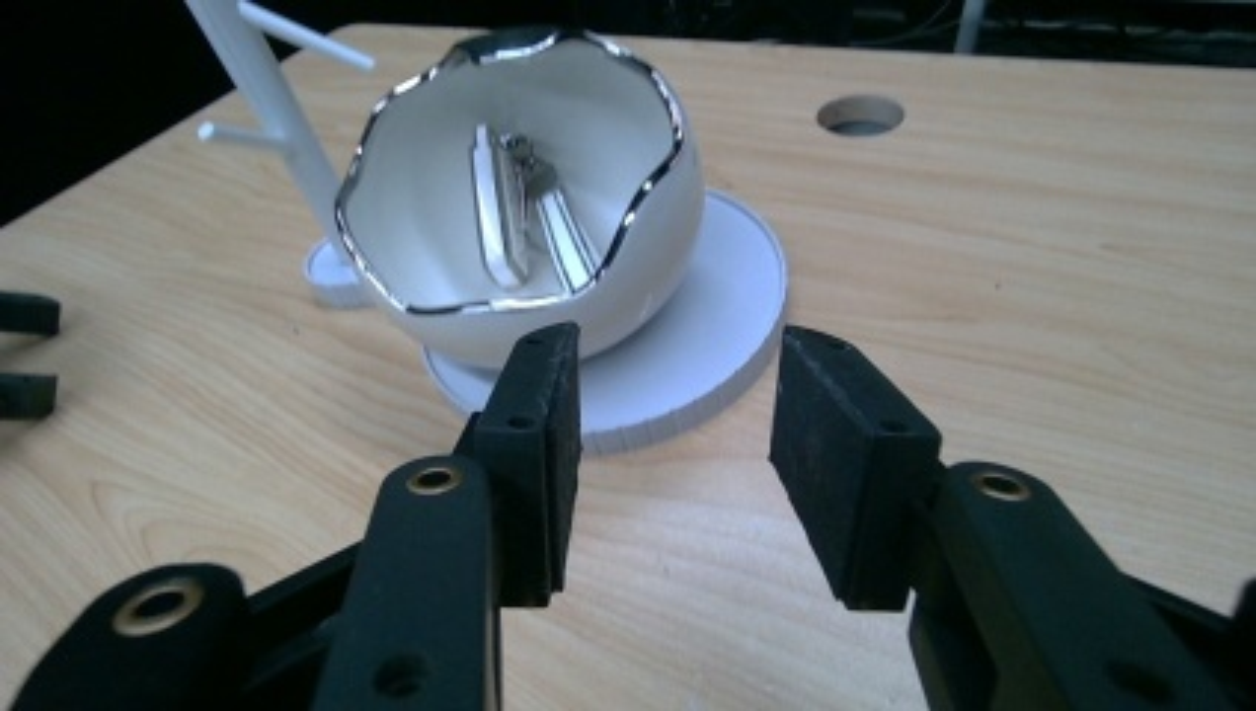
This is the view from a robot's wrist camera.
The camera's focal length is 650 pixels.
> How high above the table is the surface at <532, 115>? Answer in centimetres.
around 7.8cm
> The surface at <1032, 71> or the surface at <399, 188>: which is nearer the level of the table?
the surface at <1032, 71>
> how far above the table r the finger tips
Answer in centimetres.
around 11.7cm
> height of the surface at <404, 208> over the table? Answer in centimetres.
around 6.2cm
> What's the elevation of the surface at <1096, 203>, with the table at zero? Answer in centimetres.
around 0.0cm
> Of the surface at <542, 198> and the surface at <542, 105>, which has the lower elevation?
the surface at <542, 198>
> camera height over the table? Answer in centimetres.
around 20.5cm
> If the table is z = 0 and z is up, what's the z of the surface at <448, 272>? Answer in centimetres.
around 3.2cm
